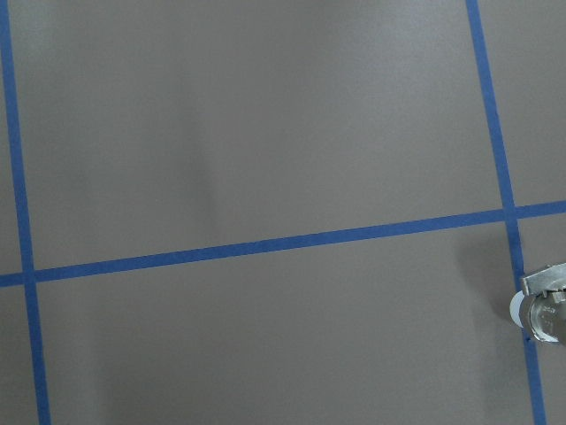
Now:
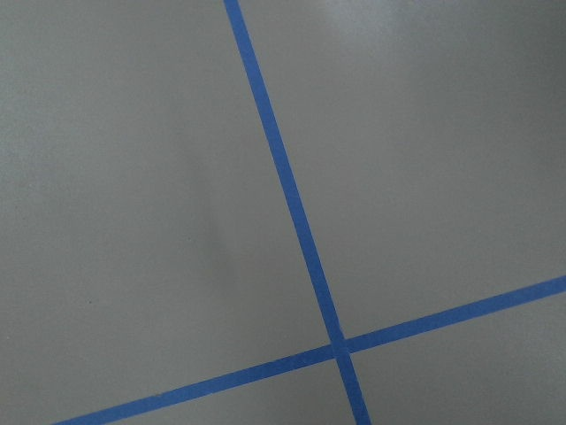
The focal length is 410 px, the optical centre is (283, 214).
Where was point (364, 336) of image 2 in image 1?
[55, 271]
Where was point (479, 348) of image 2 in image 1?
[144, 295]
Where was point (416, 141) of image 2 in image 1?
[128, 120]
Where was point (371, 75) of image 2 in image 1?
[105, 59]
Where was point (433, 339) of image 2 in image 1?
[109, 283]
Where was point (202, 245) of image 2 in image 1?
out of view
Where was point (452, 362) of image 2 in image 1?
[120, 303]
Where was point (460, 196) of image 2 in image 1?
[154, 171]
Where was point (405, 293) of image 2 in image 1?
[94, 242]
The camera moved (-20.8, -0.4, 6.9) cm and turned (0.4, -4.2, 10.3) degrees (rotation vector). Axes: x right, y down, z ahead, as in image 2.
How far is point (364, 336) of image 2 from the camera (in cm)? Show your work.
Same point in image 1: (55, 271)
Lens distortion: small
With the camera's turn undone = (55, 271) rotated by (-0.4, 4.2, -10.3) degrees = (106, 308)
Shift in x = 106 − 364 = -258 px
Pixels from centre = 106 − 283 = -177 px
Depth = (focal length × move right − pixels from centre × move ahead) ÷ shift = (410 × (-20.8) − (-177) × 6.9) ÷ (-258) = (-8528 − (-1221.3)) ÷ (-258) = -7306.7 ÷ (-258) = 28.3 cm
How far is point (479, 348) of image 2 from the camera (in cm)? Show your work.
Same point in image 1: (144, 295)
Lens distortion: small
With the camera's turn undone = (144, 295) rotated by (-0.4, 4.2, -10.3) degrees = (193, 317)
Shift in x = 193 − 479 = -286 px
Pixels from centre = 193 − 283 = -90 px
Depth = (focal length × move right − pixels from centre × move ahead) ÷ shift = (410 × (-20.8) − (-90) × 6.9) ÷ (-286) = (-8528 − (-621)) ÷ (-286) = -7907 ÷ (-286) = 27.6 cm
